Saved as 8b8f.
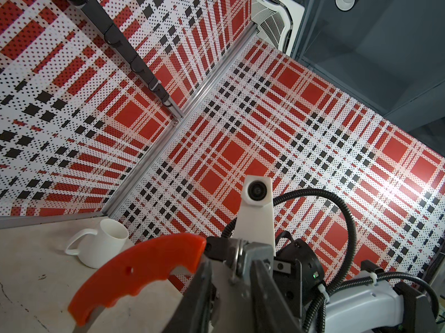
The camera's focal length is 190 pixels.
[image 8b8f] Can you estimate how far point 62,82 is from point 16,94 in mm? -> 74mm
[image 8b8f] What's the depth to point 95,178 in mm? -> 642mm
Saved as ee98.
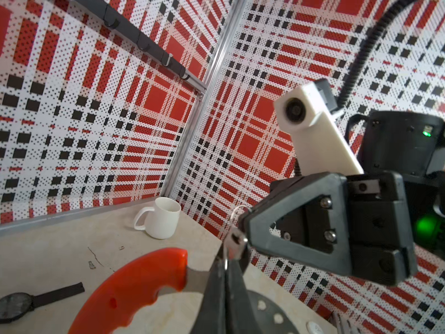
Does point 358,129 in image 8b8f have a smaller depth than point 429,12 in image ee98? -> No
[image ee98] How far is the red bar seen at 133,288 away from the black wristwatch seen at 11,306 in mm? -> 337mm
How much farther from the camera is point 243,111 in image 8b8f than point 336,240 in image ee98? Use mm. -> 644mm
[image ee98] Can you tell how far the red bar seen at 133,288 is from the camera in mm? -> 106mm
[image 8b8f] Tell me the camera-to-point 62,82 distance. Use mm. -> 401mm
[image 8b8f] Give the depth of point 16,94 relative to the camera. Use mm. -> 363mm
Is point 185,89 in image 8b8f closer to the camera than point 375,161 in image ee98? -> No
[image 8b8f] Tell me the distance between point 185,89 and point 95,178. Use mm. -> 425mm
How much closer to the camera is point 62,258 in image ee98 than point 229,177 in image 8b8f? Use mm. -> 357mm
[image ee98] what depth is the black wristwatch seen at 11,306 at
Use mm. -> 282mm
